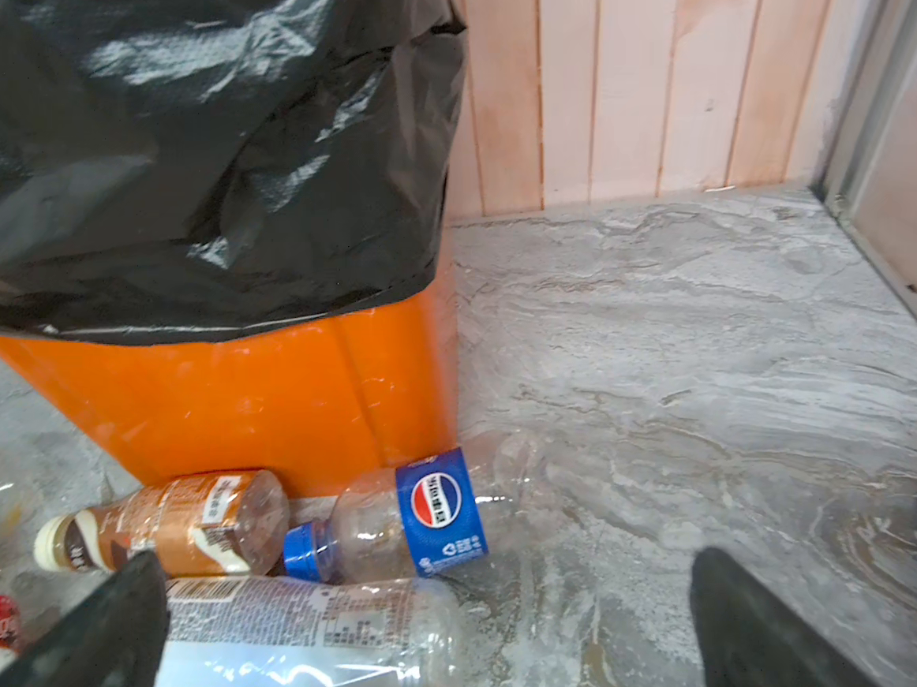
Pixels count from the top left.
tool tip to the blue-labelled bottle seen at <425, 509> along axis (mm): 139
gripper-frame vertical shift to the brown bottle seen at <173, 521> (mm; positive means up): -164
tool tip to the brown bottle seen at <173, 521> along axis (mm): 150
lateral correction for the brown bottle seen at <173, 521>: left
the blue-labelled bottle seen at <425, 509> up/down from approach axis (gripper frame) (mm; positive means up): -144
